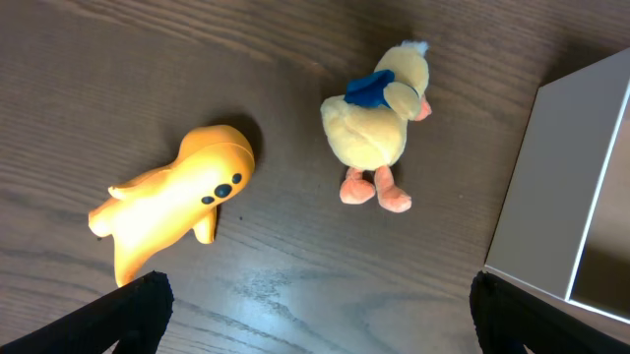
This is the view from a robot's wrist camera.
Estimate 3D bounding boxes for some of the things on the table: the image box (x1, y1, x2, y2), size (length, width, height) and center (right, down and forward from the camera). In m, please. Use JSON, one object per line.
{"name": "yellow plush duck", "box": [321, 41, 431, 212], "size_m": [0.144, 0.089, 0.073], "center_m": [0.051, -0.048, 0.274]}

